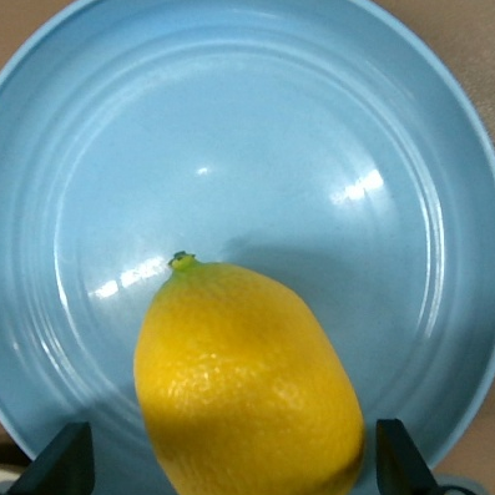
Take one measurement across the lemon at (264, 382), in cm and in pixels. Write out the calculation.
True span ≈ 5.7 cm
Opposite edges: (151, 439), (332, 349)
Span in pixels = √((332 − 151)² + (439 − 349)²) = 202 px
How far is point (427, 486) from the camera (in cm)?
11.2
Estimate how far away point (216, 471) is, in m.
0.124
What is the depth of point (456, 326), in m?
0.156
